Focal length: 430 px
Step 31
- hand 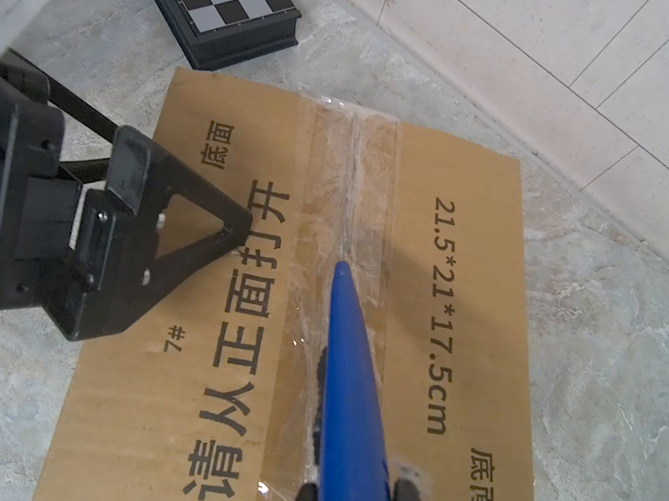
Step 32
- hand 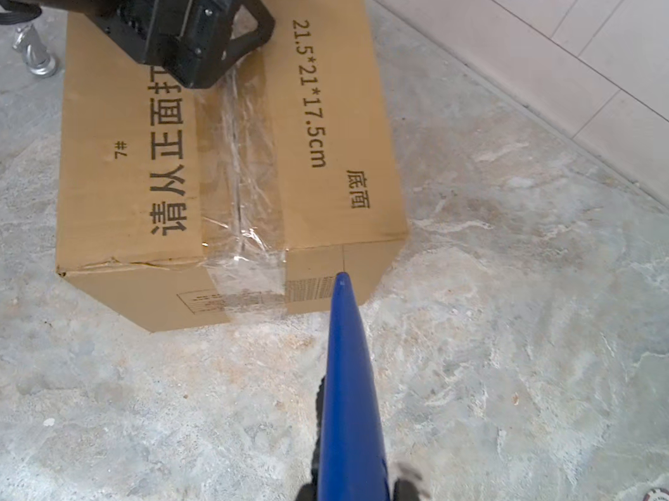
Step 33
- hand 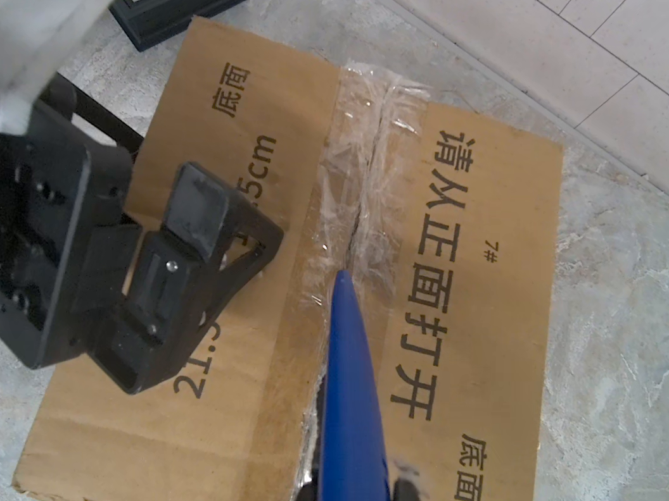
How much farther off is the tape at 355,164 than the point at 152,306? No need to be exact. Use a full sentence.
Seen from the camera, the tape at 355,164 lies further off than the point at 152,306 by about 82 millimetres.
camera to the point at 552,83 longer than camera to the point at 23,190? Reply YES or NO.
YES
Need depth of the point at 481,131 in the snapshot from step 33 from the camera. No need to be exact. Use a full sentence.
From where the picture was taken, the point at 481,131 in the snapshot from step 33 is about 232 millimetres away.
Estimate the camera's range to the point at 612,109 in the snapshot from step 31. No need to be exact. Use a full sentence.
The image puts the point at 612,109 in the snapshot from step 31 at a depth of 458 millimetres.
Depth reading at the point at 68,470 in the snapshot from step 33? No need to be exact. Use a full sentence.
From where the picture was taken, the point at 68,470 in the snapshot from step 33 is about 166 millimetres away.
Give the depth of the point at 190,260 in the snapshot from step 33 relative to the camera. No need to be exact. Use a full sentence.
The camera is separated from the point at 190,260 in the snapshot from step 33 by 126 millimetres.
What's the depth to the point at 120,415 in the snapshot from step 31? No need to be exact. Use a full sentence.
The image puts the point at 120,415 in the snapshot from step 31 at a depth of 171 millimetres.
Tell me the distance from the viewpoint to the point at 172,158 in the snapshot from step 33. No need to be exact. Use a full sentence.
From the lens, the point at 172,158 in the snapshot from step 33 is about 201 millimetres away.
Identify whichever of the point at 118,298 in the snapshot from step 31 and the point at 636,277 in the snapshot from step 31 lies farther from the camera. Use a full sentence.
Of the point at 118,298 in the snapshot from step 31 and the point at 636,277 in the snapshot from step 31, the one farther from the camera is the point at 636,277 in the snapshot from step 31.
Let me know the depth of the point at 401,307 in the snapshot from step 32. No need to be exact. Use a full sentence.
The point at 401,307 in the snapshot from step 32 lies at roughly 449 millimetres from the camera.
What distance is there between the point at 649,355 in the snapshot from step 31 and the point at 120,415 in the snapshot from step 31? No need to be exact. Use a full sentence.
Between the point at 649,355 in the snapshot from step 31 and the point at 120,415 in the snapshot from step 31, the distance is 516 millimetres.
